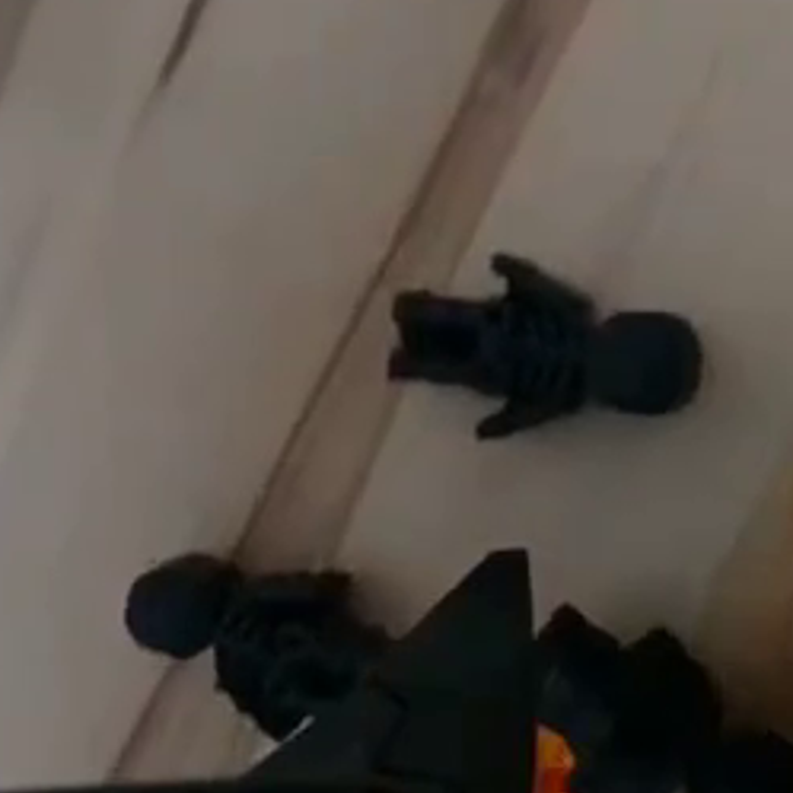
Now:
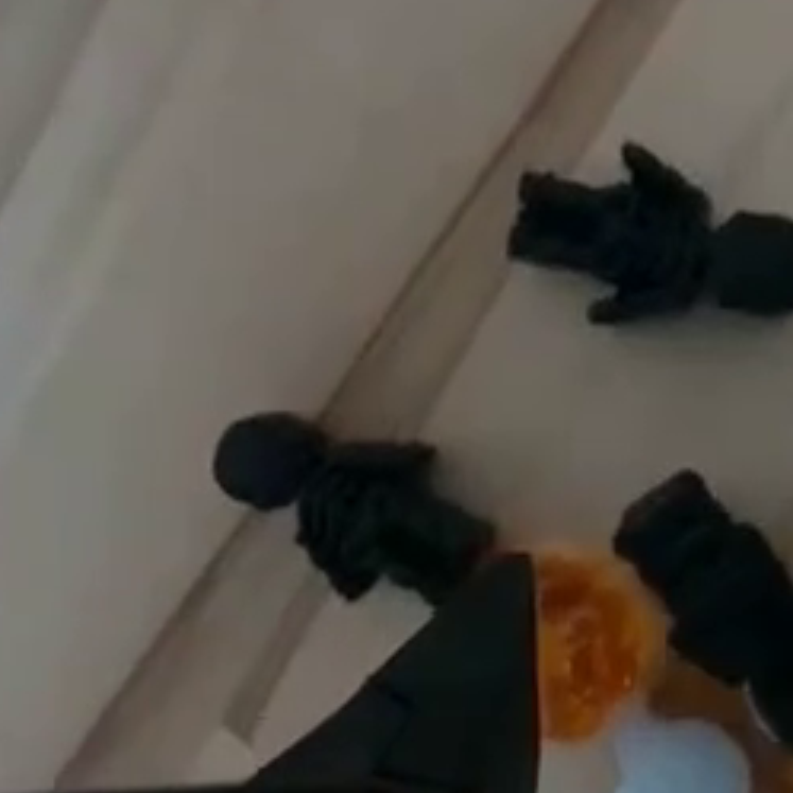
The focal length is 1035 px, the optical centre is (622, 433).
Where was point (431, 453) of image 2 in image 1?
[347, 579]
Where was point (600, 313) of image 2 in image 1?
[489, 428]
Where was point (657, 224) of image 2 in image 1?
[536, 333]
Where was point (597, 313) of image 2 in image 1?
[486, 429]
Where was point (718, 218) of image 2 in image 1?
[599, 315]
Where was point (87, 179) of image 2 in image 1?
out of view
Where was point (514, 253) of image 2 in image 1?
[397, 375]
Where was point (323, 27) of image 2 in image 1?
[191, 160]
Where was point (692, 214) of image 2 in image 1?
[572, 317]
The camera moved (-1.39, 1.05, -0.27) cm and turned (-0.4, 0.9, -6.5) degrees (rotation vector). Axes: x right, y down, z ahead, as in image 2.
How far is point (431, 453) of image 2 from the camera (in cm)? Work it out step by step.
Match in image 1: (347, 579)
Lens distortion: small
Corrected for the turn = (347, 579) rotated by (0.4, -0.9, 6.5) degrees = (315, 539)
Parallax in x = 315 − 431 = -116 px
Pixels from centre = 315 − 622 = -307 px
Depth = (focal length × move right − pixels from centre × move ahead) ÷ parallax = (1035 × (-1.39) − (-307) × (-0.27)) ÷ (-116) = (-1438.65 − 82.89) ÷ (-116) = -1521.54 ÷ (-116) = 13.1 cm
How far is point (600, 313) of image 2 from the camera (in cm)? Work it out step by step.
Match in image 1: (489, 428)
Lens distortion: small
Corrected for the turn = (489, 428) rotated by (0.4, -0.9, 6.5) degrees = (474, 405)
Parallax in x = 474 − 600 = -126 px
Pixels from centre = 474 − 622 = -148 px
Depth = (focal length × move right − pixels from centre × move ahead) ÷ parallax = (1035 × (-1.39) − (-148) × (-0.27)) ÷ (-126) = (-1438.65 − 39.96) ÷ (-126) = -1478.61 ÷ (-126) = 11.7 cm
